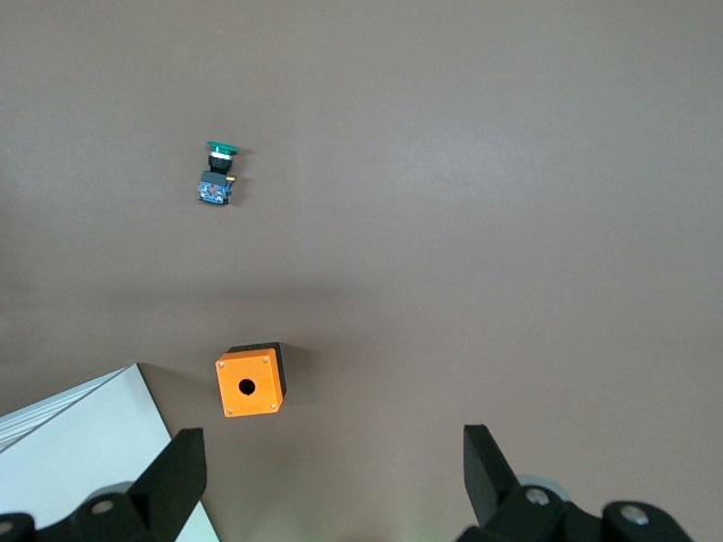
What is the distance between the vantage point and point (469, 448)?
0.141 meters

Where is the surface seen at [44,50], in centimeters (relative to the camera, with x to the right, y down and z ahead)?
(-41.7, -29.0, 57.9)

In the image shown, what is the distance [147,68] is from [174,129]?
0.276 ft

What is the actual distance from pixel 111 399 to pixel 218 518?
0.266 m

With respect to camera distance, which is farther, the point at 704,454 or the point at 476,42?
the point at 704,454

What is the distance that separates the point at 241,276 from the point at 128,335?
0.189 metres

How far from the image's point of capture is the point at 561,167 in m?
0.587

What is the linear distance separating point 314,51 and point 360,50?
5.9 centimetres

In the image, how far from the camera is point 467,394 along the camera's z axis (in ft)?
2.075

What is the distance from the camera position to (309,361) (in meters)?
0.630

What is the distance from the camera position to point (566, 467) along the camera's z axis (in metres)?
0.645

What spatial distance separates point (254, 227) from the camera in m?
0.606

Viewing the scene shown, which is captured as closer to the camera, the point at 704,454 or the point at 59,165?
the point at 59,165

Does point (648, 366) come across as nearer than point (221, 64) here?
No

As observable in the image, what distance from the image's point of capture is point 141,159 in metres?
0.597

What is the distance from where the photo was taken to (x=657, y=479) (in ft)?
2.114

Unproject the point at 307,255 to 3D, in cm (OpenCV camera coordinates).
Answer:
(-7.4, -2.1, 61.0)

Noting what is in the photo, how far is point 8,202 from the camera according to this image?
60.6 centimetres

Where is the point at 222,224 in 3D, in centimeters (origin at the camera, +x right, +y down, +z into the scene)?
(-19.1, -6.3, 60.6)

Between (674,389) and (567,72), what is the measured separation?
471 millimetres

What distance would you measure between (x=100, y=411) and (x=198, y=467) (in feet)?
1.538
